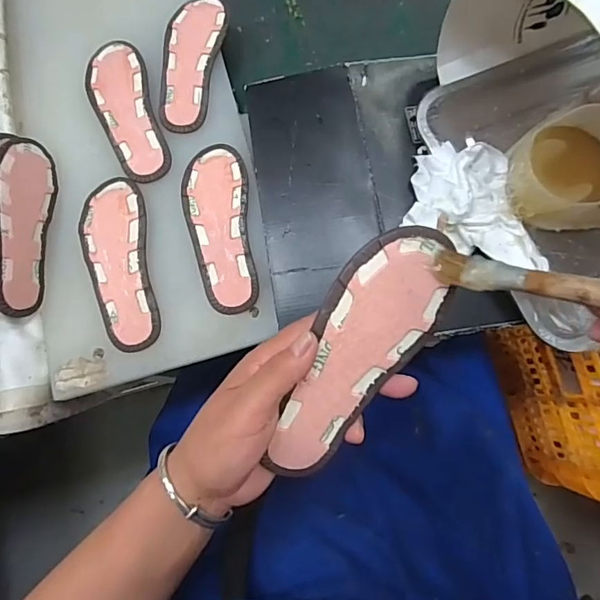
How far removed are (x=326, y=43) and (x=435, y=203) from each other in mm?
275

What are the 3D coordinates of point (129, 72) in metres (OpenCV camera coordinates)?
(-0.192, -0.257, 0.508)

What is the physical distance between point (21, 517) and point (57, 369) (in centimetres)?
93.9

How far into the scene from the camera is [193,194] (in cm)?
48.8

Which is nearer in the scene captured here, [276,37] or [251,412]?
[251,412]

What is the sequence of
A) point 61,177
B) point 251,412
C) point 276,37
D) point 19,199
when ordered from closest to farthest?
point 251,412 → point 19,199 → point 61,177 → point 276,37

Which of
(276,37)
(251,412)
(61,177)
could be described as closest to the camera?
(251,412)

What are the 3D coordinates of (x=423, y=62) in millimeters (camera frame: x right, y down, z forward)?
(139, -271, 526)

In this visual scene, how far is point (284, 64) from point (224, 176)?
201 mm

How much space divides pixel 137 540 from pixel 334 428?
134 mm

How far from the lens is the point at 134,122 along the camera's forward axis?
499 mm

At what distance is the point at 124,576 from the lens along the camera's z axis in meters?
0.299

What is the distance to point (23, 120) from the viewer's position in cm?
50.3

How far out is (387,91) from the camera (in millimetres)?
512

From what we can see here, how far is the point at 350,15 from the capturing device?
1.938ft

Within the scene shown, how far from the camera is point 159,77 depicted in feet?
1.674

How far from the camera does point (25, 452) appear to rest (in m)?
1.156

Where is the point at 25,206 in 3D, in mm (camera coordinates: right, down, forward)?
(-270, -93, 455)

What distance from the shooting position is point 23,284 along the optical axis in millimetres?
453

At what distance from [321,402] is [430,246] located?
0.115m

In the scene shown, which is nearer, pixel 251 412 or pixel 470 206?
pixel 251 412

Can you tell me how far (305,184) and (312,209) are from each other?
2.8cm

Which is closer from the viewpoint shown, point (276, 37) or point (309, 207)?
point (309, 207)
